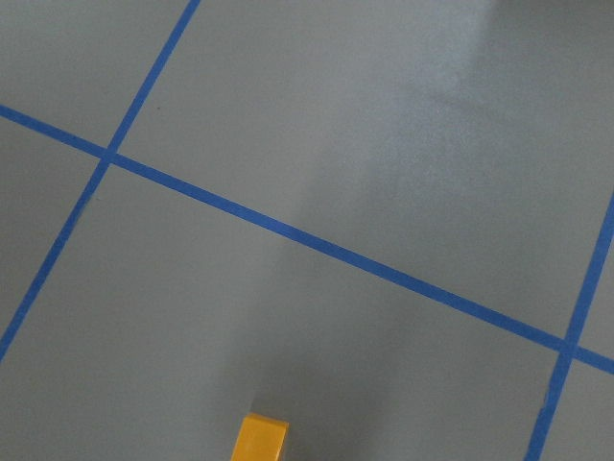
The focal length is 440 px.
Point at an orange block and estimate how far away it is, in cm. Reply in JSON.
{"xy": [261, 437], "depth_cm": 30.7}
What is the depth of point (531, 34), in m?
0.38
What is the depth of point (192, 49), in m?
0.40
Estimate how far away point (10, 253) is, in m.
0.37
